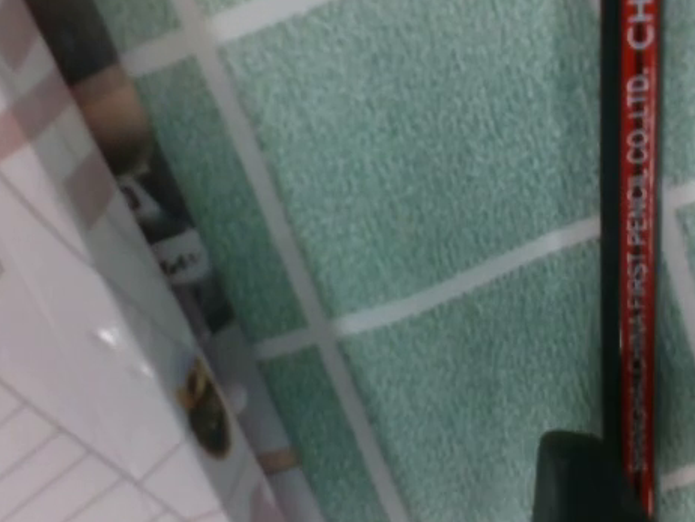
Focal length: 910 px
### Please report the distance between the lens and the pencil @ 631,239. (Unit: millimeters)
about 113 mm

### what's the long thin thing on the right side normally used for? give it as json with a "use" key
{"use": "writing or drawing"}

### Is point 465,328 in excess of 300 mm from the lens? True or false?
false

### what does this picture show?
a red and black pencil lies on a green cloth with white lines, with some glossy printed material on the left and a dark gripper tip at the bottom.

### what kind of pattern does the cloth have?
it has a grid of pale lines on a green background.

